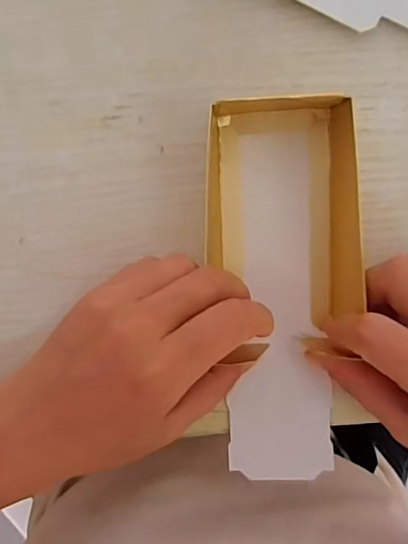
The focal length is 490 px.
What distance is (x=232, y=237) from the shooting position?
24.3 cm

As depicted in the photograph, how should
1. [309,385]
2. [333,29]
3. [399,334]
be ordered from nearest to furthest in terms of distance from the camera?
[399,334], [333,29], [309,385]

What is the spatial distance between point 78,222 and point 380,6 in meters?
0.171

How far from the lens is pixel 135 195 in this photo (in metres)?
0.239

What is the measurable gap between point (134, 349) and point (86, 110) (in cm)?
12.0

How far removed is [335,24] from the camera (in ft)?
0.734

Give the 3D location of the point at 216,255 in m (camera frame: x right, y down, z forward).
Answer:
(0.006, -0.008, 0.242)

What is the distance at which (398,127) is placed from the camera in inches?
9.29

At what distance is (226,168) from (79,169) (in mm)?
72

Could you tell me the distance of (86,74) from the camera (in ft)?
0.758

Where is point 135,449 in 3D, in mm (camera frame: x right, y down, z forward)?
(-28, 72, 201)

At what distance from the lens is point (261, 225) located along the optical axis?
245 mm

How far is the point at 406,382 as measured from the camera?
0.195 m

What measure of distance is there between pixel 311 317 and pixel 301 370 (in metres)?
0.026

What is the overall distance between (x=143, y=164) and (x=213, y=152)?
0.112 feet

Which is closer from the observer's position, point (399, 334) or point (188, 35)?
point (399, 334)

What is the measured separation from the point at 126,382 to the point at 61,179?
0.108 m

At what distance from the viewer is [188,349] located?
185mm

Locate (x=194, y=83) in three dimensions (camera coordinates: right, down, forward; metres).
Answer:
(-0.005, -0.089, 0.232)

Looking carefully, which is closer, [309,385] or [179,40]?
[179,40]

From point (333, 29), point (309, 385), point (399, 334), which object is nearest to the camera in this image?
point (399, 334)

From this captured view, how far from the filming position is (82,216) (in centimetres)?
23.9
